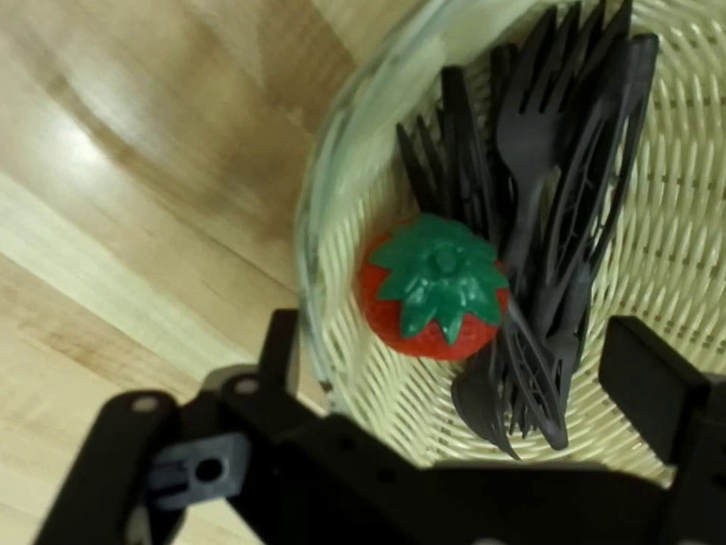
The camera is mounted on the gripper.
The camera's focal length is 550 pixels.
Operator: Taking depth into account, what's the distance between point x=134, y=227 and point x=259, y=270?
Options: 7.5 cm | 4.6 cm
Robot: 4.6 cm
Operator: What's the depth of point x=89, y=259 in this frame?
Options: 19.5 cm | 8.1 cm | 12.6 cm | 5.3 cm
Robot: 19.5 cm
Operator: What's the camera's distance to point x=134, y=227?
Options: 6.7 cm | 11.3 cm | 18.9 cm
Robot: 18.9 cm
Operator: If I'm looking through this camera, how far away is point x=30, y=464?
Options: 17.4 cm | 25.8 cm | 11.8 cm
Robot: 25.8 cm
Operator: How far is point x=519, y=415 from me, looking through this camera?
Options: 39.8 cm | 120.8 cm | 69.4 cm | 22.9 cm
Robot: 22.9 cm
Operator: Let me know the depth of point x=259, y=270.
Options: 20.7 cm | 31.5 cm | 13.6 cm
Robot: 20.7 cm
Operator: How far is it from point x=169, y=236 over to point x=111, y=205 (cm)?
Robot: 2.1 cm
